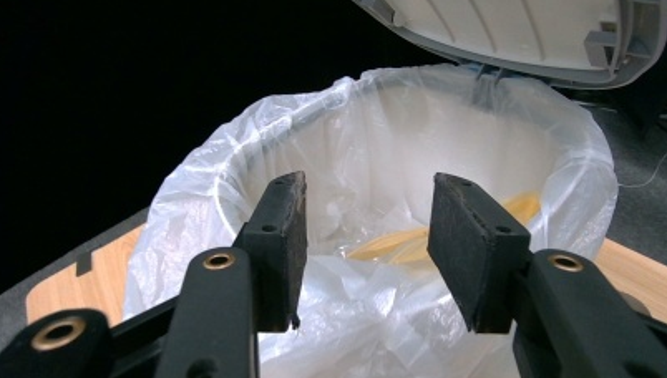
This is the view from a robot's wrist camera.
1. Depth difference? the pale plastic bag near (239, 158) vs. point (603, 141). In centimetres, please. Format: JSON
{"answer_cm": 5.3}
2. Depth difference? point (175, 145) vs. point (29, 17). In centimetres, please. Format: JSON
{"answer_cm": 37.7}
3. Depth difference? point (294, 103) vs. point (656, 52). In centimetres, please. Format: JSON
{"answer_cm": 13.6}
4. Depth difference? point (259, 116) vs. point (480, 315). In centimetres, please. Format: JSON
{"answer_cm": 19.5}
